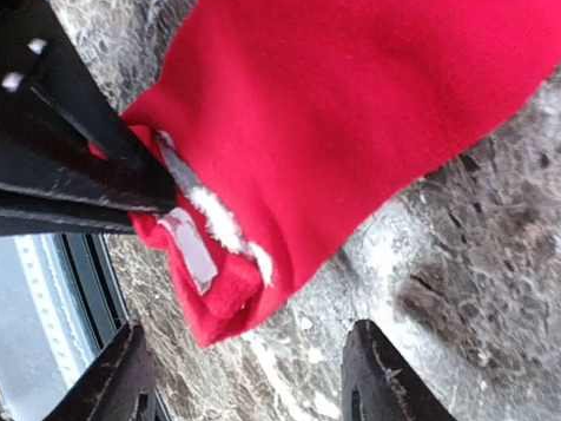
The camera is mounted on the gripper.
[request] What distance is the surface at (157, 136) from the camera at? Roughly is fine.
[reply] From the lens, the surface at (157, 136) is about 13cm away.
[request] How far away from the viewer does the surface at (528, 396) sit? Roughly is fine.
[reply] The surface at (528, 396) sits 9cm from the camera.
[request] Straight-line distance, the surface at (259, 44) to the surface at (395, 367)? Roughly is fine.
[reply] The distance of the surface at (259, 44) from the surface at (395, 367) is about 8cm.
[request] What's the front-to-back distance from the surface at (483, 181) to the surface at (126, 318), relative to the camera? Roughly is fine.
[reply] The difference in camera distance, the surface at (126, 318) minus the surface at (483, 181), is 10cm.
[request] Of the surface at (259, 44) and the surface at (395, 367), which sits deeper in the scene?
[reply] Out of the surface at (259, 44) and the surface at (395, 367), the one further from the camera is the surface at (259, 44).
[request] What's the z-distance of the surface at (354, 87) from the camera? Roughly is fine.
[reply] The camera sees the surface at (354, 87) at a depth of 9cm.
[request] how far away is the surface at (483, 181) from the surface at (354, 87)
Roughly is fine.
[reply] The straight-line distance between the surface at (354, 87) and the surface at (483, 181) is 4cm.
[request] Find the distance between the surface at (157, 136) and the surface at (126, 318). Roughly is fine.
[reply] Straight-line distance, the surface at (157, 136) to the surface at (126, 318): 10cm.
